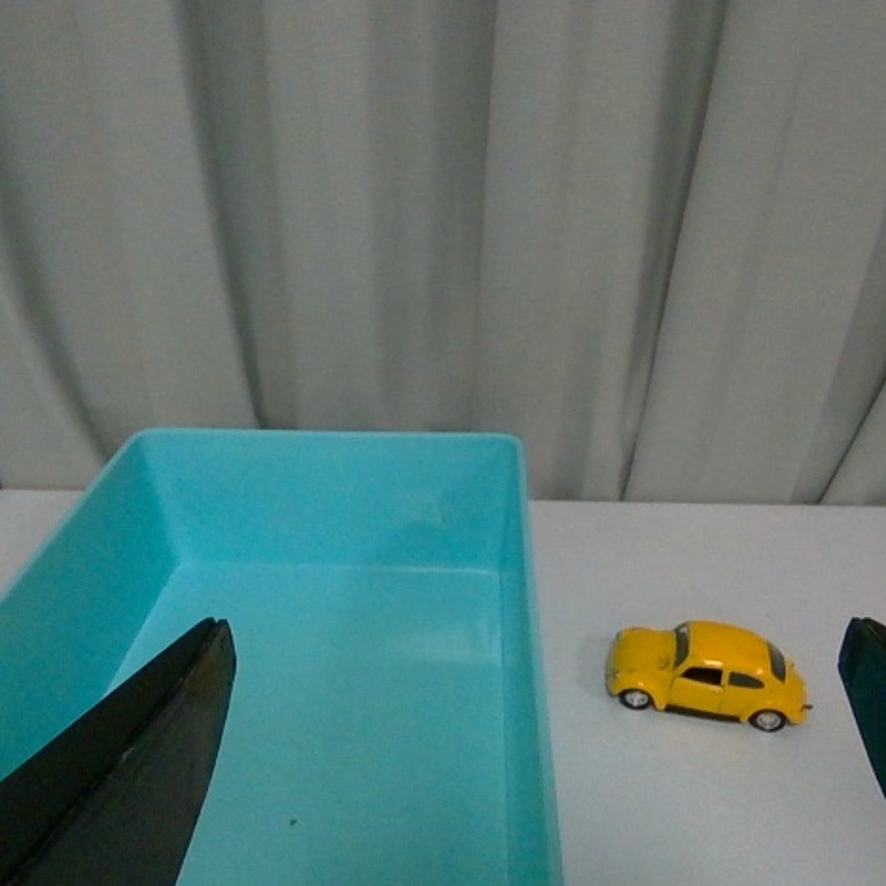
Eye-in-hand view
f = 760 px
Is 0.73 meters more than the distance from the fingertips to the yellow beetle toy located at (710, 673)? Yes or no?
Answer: yes
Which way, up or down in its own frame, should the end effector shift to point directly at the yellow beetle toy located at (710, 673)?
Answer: down
